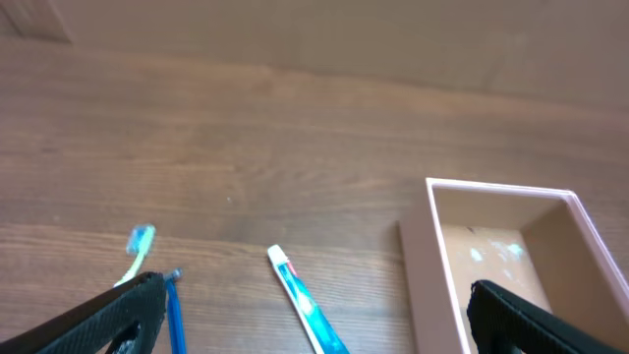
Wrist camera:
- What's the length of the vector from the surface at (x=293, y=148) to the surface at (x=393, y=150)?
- 16.5 cm
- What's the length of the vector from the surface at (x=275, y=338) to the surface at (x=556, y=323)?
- 32.2 cm
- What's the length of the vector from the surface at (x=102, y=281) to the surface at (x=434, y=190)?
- 39.0 cm
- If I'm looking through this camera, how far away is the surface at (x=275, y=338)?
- 34.1 cm
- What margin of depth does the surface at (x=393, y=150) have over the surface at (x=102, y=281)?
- 17.4 cm
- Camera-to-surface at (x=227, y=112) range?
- 53.2 cm
